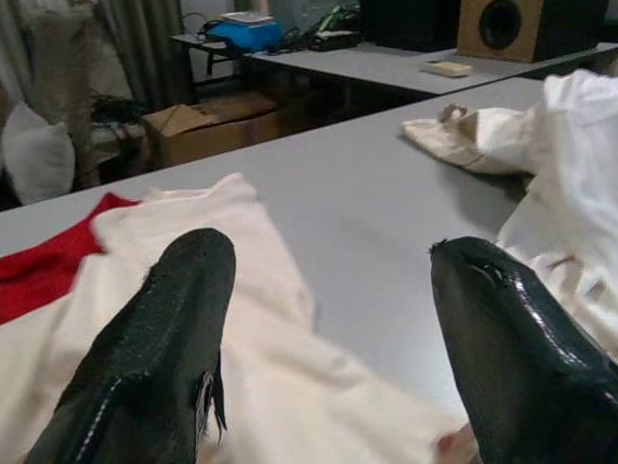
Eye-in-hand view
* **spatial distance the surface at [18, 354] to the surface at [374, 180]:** 0.395 m.
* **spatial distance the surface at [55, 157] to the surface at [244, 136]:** 0.512 m.
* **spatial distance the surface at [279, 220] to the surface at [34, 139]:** 0.875 m.
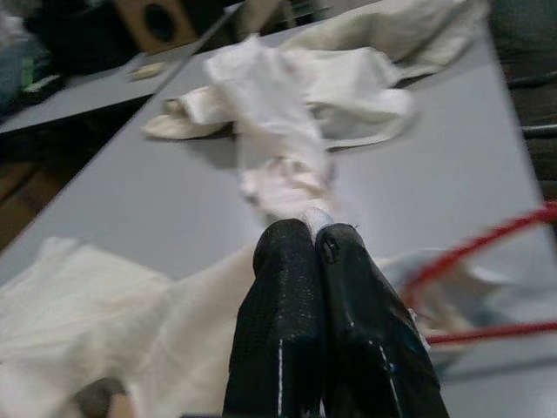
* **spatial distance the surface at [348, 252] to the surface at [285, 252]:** 0.013 m.
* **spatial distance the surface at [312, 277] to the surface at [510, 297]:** 0.252 m.
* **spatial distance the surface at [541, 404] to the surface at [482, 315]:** 0.060 m.
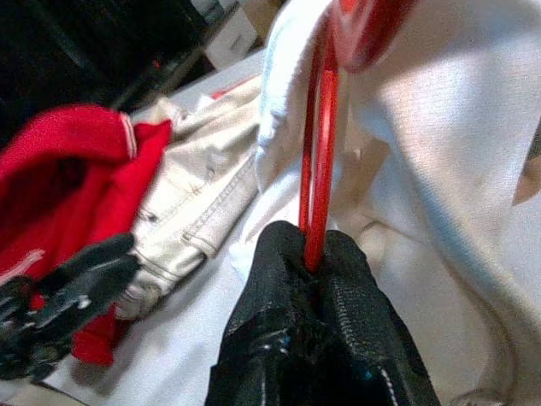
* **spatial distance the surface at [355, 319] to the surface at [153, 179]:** 0.378 m.
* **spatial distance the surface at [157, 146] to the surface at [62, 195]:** 0.123 m.
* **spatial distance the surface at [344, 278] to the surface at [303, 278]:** 0.008 m.
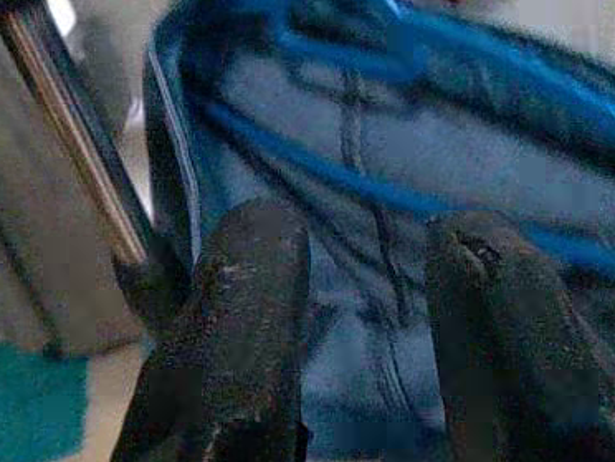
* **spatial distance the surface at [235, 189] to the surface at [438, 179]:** 0.099 m.
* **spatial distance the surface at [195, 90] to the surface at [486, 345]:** 0.247 m.
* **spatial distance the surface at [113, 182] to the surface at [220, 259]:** 0.213 m.
